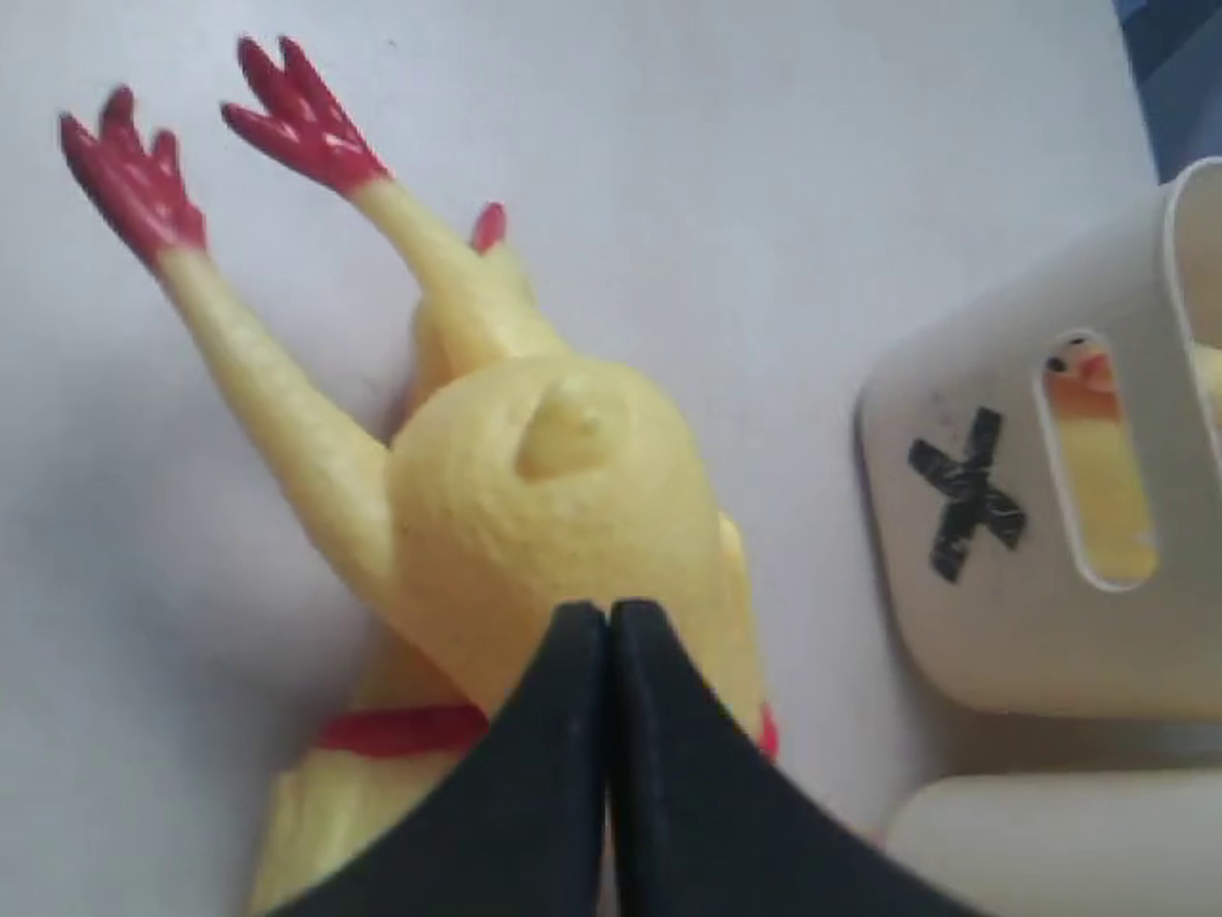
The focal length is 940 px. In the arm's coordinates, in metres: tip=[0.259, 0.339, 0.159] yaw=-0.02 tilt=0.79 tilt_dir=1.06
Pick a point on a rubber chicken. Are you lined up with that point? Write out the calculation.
Rubber chicken: at (541, 482)
Spot straight below the gripper: (352, 700)
Offset right in the image ≈ 0.016 m
Offset up in the image ≈ 0.041 m
Image right, in the arm's axes = (cos(yaw), sin(yaw)) = (cos(-0.02), sin(-0.02)) = (1.000, -0.020)
Image up, in the arm's axes = (-sin(yaw), cos(yaw)) = (0.020, 1.000)
Move = offset right × image right + offset up × image up = 0.016 × (1.000, -0.020) + 0.041 × (0.020, 1.000) = (0.017, 0.041) m
Goal = tip + move = (0.259, 0.339) + (0.017, 0.041) = (0.276, 0.380) m
Length of the move = √(0.017² + 0.041²) = 0.044 m
Lined up (within 0.02 m)? 0.044 ≥ 0.02, so no
